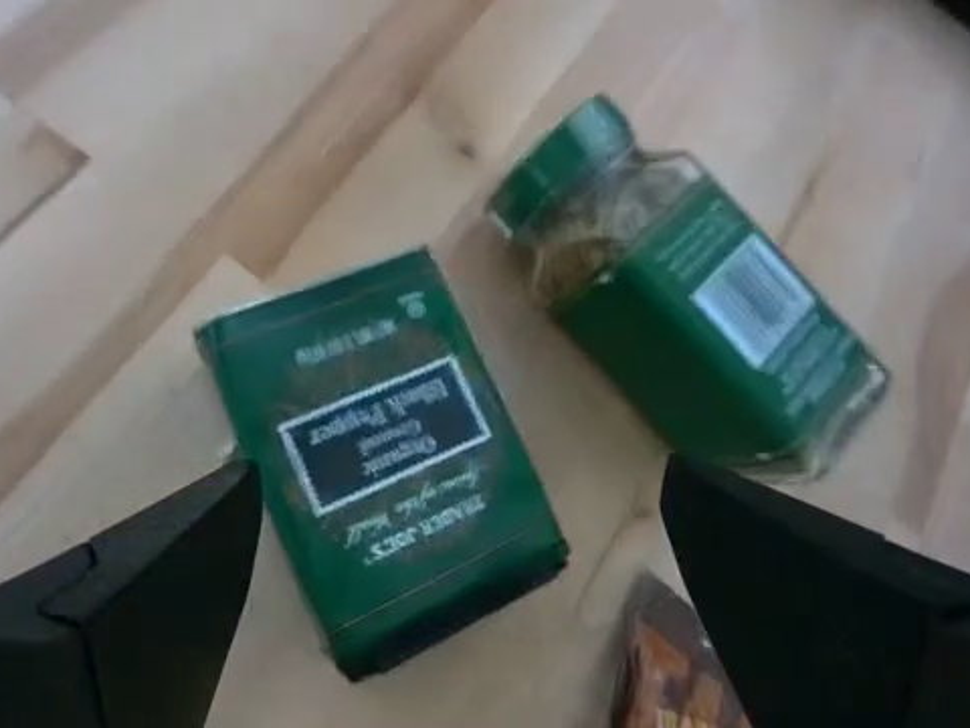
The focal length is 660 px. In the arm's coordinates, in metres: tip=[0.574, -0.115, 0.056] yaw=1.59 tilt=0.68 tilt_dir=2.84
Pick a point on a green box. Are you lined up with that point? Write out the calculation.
Green box: pixel (391, 476)
Going straight down, the gripper lands at: (415, 502)
Offset right in the picture ≈ -0.005 m
Offset up in the picture ≈ 0.005 m
Picture right, in the arm's axes = (cos(yaw), sin(yaw)) = (cos(1.59), sin(1.59)) = (-0.019, 1.000)
Picture up, in the arm's axes = (-sin(yaw), cos(yaw)) = (-1.000, -0.019)
Move = offset right × picture right + offset up × picture up = -0.005 × (-0.019, 1.000) + 0.005 × (-1.000, -0.019) = (-0.005, -0.005) m
Target = tip + move = (0.574, -0.115) + (-0.005, -0.005) = (0.569, -0.120) m
Length of the move = √((-0.005)² + (-0.005)²) = 0.007 m
Lined up (within 0.02 m)? 0.007 < 0.02, so yes
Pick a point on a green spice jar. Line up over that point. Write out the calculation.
Green spice jar: pixel (692, 304)
Going straight down, the gripper lands at: (415, 502)
Offset right in the picture ≈ 0.065 m
Offset up in the picture ≈ 0.047 m
Picture right, in the arm's axes = (cos(yaw), sin(yaw)) = (cos(1.59), sin(1.59)) = (-0.019, 1.000)
Picture up, in the arm's axes = (-sin(yaw), cos(yaw)) = (-1.000, -0.019)
Move = offset right × picture right + offset up × picture up = 0.065 × (-0.019, 1.000) + 0.047 × (-1.000, -0.019) = (-0.048, 0.064) m
Target = tip + move = (0.574, -0.115) + (-0.048, 0.064) = (0.526, -0.051) m
Length of the move = √((-0.048)² + 0.064²) = 0.080 m
Lined up before the move (within 0.02 m)? 0.080 ≥ 0.02, so no
